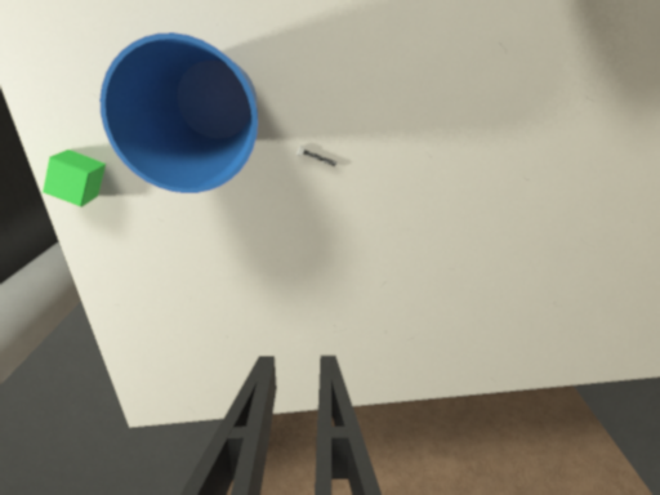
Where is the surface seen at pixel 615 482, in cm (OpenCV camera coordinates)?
(38.9, 32.0, 63.4)

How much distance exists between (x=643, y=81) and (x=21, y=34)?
1.475 feet

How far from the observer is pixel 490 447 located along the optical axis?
71.0 centimetres

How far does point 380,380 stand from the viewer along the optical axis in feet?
1.479

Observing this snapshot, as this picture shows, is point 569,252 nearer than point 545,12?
No

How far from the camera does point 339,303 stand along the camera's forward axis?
41.6 centimetres

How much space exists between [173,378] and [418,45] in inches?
14.29

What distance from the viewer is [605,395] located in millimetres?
1620

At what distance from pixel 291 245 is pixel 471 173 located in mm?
157

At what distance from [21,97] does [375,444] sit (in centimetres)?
65.5

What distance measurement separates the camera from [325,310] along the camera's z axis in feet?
1.374

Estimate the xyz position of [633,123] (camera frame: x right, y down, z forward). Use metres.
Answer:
(0.231, -0.095, 0.355)

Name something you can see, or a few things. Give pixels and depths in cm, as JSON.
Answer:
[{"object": "block", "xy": [74, 177], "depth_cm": 33.9}, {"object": "bolt", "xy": [315, 156], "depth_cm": 35.7}, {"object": "cup", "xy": [179, 112], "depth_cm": 34.4}]

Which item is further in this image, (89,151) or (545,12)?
(89,151)

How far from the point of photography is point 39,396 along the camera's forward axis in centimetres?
160.4

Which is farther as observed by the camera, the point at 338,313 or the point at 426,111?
the point at 338,313

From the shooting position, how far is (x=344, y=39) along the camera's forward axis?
330 millimetres

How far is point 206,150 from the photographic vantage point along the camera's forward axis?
0.331m
